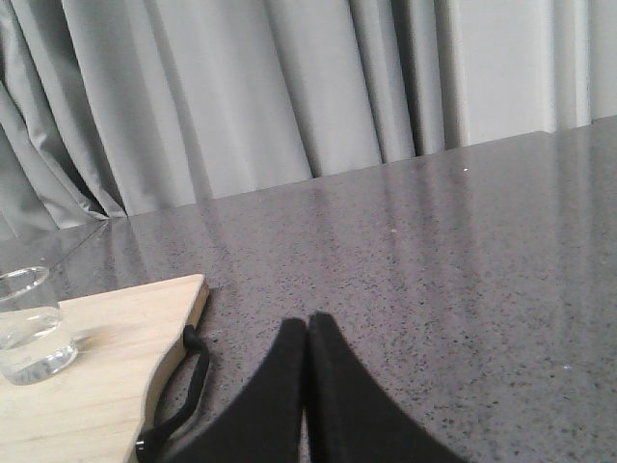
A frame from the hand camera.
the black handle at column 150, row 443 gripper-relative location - Left: 7.9 cm, down: 11.3 cm, forward: 8.4 cm.
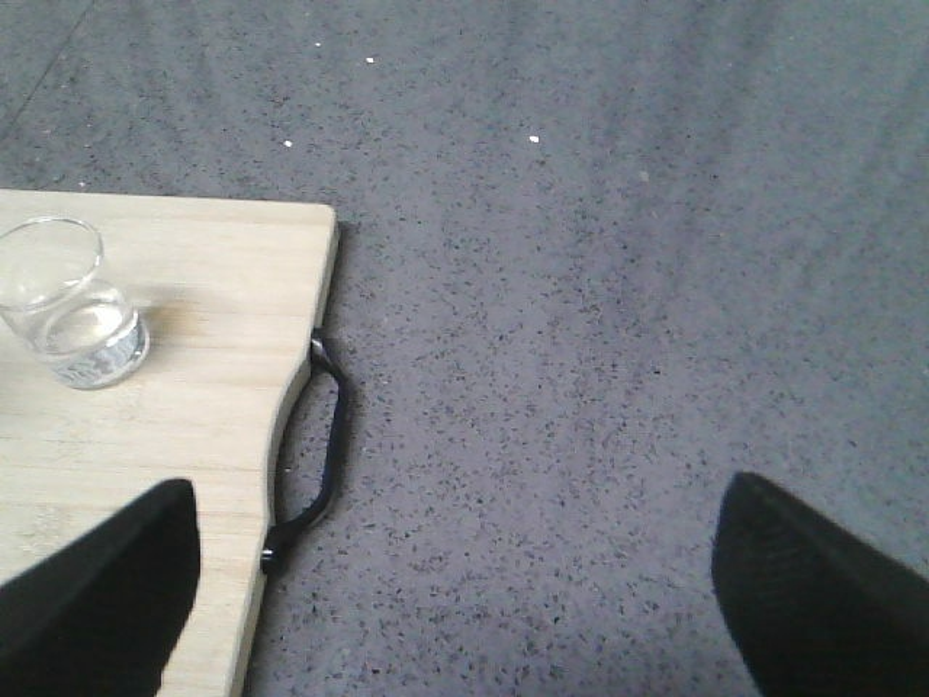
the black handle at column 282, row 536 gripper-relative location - Left: 7.1 cm, down: 9.9 cm, forward: 13.2 cm.
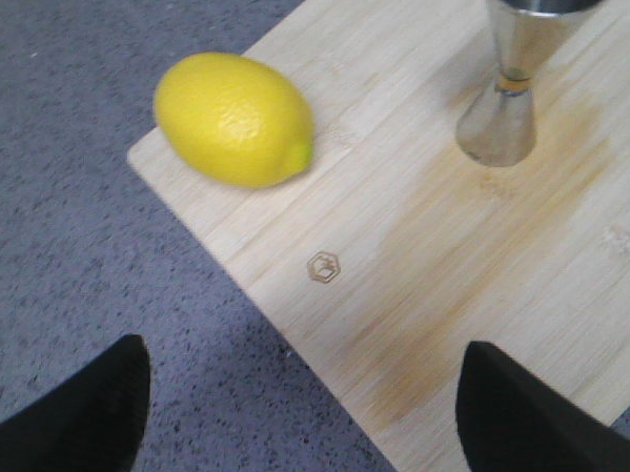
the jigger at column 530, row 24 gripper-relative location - Right: 7.6 cm, up: 7.4 cm, forward: 9.0 cm.
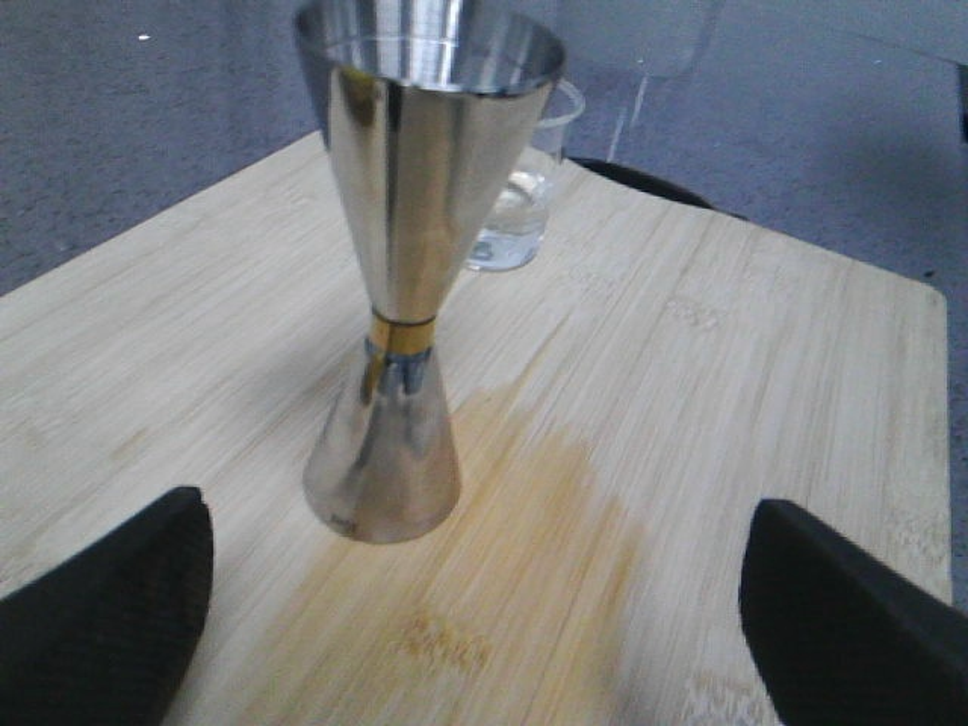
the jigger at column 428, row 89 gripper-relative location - Left: 0.8 cm, up: 6.7 cm, forward: 1.8 cm.
